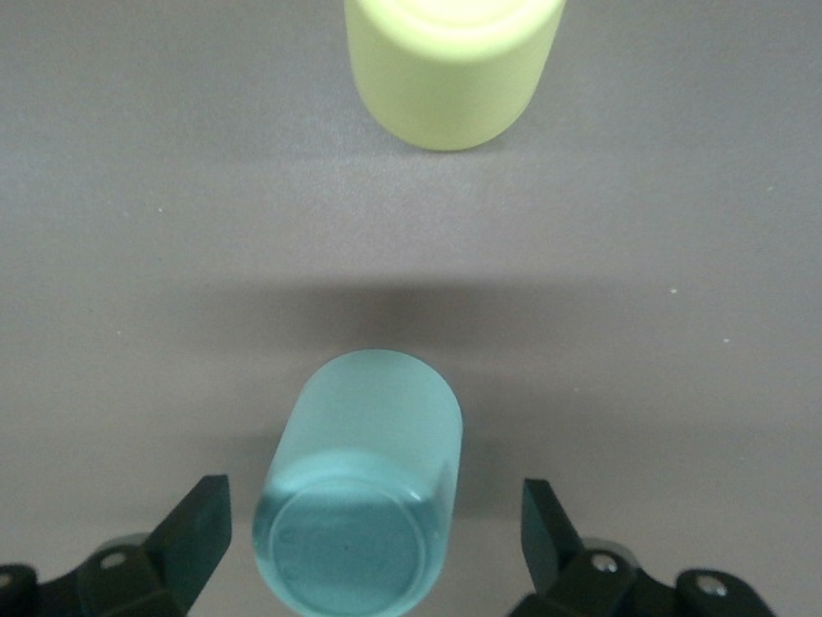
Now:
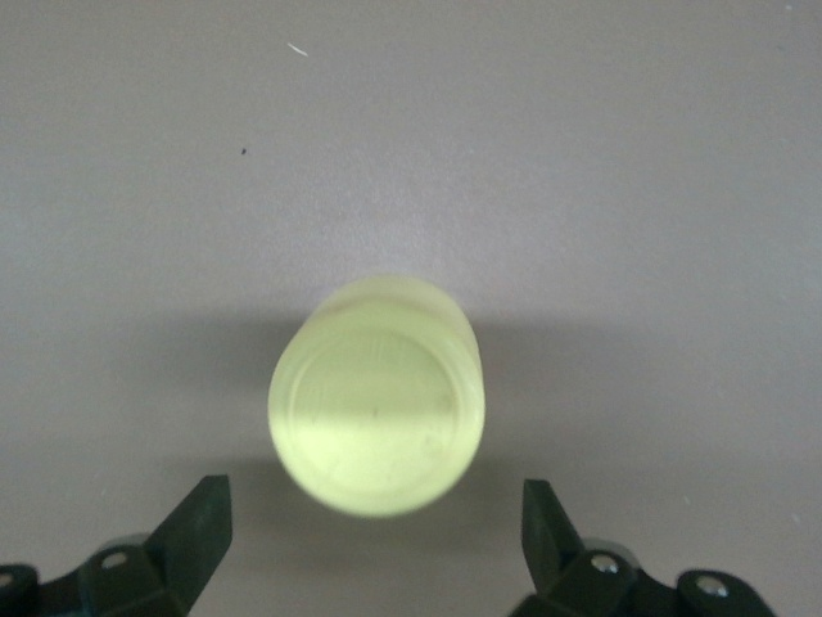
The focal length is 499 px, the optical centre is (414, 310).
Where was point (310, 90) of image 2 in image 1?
out of view
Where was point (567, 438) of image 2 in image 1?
[633, 122]
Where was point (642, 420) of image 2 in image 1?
[715, 98]
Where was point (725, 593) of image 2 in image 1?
on the gripper
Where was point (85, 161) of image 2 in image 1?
out of view
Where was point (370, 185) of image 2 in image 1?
out of view
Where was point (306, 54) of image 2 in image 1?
out of view
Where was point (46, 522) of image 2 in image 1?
[108, 240]
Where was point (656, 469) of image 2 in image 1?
[730, 152]
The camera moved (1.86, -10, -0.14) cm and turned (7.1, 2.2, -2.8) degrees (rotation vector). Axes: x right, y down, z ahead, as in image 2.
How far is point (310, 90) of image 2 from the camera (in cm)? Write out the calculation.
Same point in image 1: out of view, so can't triangulate
Depth ≈ 20.3 cm
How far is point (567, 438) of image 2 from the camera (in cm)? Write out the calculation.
Same point in image 1: (633, 122)
Lens distortion: small
With the camera's turn undone = (633, 122) rotated by (-7.1, -2.2, 2.8) degrees = (610, 202)
Parallax in y = 202 - 438 = -236 px
Pixels from centre = 202 - 310 = -108 px
Depth = (focal length · move down - pixels from centre · move ahead) / parallax = (499 · (-10) - (-108) · (-0.14)) / (-236) = (-4990 - 15.12) / (-236) = -5005.12 / (-236) = 21.2 cm
